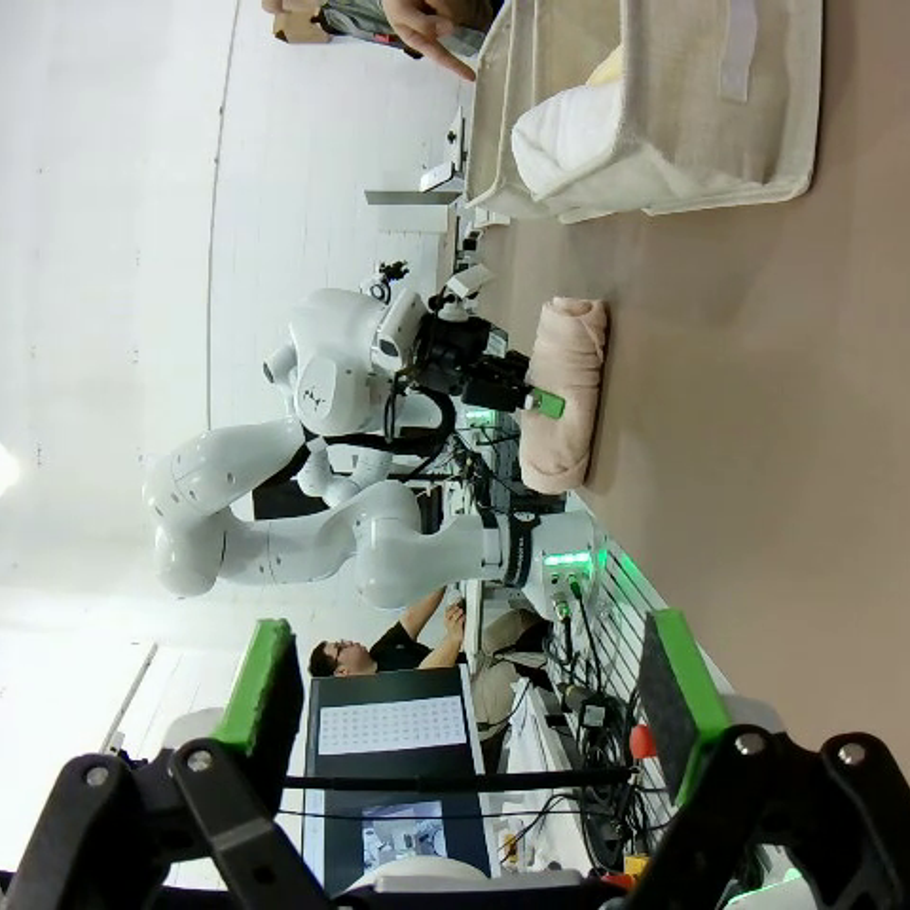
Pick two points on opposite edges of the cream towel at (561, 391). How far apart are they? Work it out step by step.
Actual size ≈ 22.3 cm
Edge pixels: (548, 494), (574, 298)
Size in pixels = √((574 - 548)² + (494 - 298)²) = 198 px
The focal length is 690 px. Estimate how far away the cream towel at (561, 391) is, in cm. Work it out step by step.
Distance from the camera = focal length · actual size / size in pixels = 690 · 22.3 / 198 = 77.7 cm
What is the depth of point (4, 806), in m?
2.349
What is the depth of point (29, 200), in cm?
396.6
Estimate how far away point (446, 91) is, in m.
4.703
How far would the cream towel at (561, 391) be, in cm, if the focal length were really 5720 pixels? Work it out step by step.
Distance from the camera = focal length · actual size / size in pixels = 5720 · 22.3 / 198 = 644.2 cm
